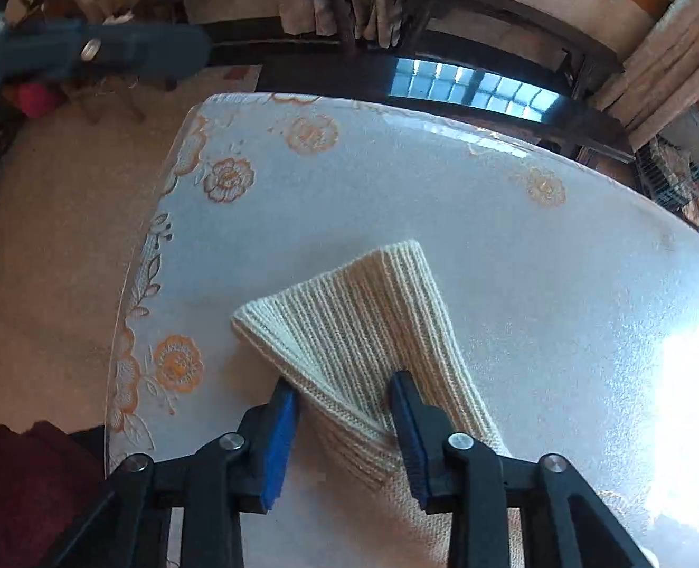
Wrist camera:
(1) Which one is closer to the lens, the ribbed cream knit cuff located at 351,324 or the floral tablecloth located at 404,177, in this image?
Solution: ribbed cream knit cuff
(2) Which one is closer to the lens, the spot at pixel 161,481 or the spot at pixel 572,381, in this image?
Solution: spot at pixel 161,481
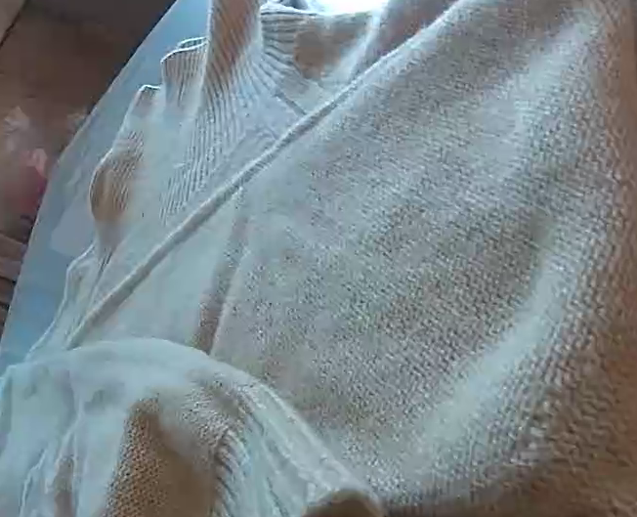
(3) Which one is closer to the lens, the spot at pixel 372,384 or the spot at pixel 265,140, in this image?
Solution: spot at pixel 372,384
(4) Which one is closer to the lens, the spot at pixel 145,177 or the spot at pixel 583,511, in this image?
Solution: spot at pixel 583,511
